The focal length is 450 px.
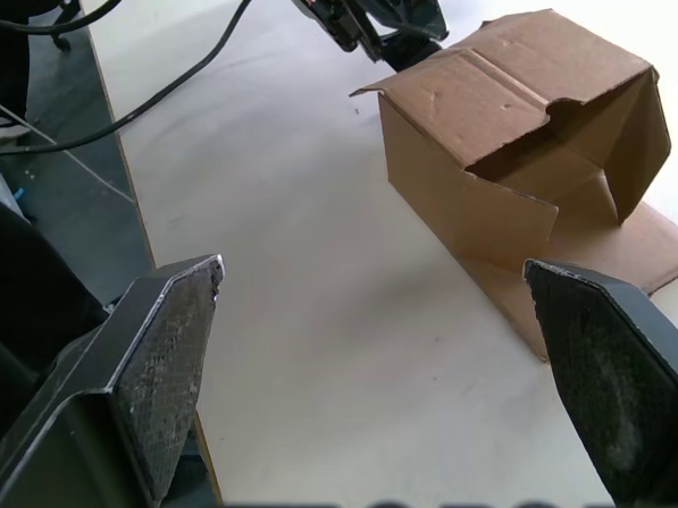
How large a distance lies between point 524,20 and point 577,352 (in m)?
0.20

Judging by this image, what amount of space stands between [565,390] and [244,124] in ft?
0.91

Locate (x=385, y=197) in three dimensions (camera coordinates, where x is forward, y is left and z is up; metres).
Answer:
(0.254, -0.027, 0.032)

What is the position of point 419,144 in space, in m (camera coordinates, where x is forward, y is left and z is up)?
(0.201, -0.037, 0.050)

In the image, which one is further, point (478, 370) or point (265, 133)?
point (265, 133)

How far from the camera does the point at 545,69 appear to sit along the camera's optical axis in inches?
7.67

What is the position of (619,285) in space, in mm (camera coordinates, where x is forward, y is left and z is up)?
(74, -48, -5)

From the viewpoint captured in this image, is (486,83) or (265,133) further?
(265,133)

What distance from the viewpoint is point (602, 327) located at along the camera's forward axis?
0.239ft

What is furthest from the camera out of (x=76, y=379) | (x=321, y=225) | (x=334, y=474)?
(x=321, y=225)

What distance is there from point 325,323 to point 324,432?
0.05 metres

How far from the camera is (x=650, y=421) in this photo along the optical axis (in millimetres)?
63

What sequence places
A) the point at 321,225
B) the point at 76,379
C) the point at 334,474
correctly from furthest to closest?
the point at 321,225
the point at 334,474
the point at 76,379

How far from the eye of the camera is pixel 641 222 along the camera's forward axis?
212mm

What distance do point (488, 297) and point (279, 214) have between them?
12.6cm

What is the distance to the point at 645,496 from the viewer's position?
0.214 feet

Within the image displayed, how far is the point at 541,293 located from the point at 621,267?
0.14m

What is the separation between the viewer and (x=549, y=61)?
0.646 ft

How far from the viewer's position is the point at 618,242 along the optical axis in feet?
0.68

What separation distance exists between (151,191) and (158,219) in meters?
0.03

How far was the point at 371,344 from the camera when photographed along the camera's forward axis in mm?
207

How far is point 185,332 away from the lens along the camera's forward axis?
82mm

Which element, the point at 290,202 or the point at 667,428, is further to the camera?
the point at 290,202
